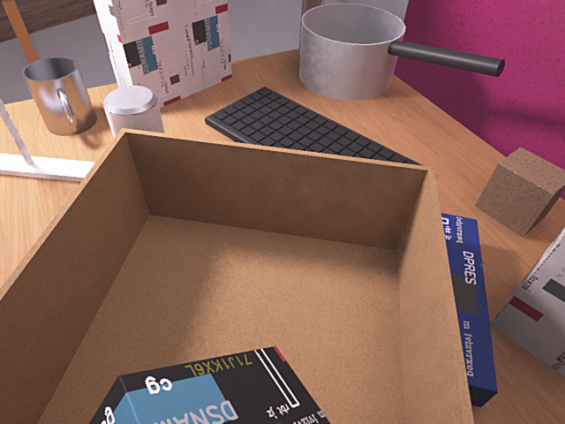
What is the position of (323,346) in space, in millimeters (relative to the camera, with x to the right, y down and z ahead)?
(38, 123, 369)

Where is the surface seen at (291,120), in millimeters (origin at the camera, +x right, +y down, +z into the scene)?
(14, -136, 597)

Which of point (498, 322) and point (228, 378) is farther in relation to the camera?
point (498, 322)

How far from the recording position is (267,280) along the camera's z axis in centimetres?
41.7

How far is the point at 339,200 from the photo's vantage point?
41.0 centimetres

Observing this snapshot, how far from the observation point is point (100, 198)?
0.362 meters

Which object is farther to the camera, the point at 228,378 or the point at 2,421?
the point at 2,421

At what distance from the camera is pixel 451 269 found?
39.3 cm

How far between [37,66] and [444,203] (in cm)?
57.9

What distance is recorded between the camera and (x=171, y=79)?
24.55 inches

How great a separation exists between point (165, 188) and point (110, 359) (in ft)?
0.583

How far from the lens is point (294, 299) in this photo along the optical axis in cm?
40.2

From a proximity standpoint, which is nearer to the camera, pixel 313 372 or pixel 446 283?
pixel 446 283

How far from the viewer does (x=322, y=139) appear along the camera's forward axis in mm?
566

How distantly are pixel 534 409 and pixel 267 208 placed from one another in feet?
0.989

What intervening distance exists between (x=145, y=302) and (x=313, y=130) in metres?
0.334

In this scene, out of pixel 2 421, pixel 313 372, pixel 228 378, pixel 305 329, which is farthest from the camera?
pixel 305 329

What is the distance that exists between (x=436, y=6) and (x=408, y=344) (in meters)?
0.715

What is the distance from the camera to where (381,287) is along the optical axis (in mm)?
416

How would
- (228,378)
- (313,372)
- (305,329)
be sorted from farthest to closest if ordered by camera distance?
1. (305,329)
2. (313,372)
3. (228,378)

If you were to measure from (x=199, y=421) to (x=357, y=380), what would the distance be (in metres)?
0.178

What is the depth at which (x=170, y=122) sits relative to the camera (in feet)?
2.006

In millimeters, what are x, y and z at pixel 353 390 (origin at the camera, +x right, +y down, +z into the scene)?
(61, 152, 343)
